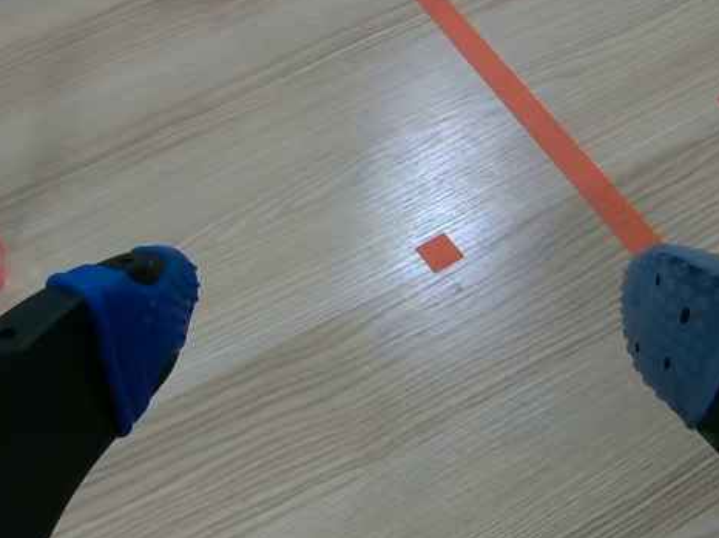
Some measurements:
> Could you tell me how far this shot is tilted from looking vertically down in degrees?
about 25°
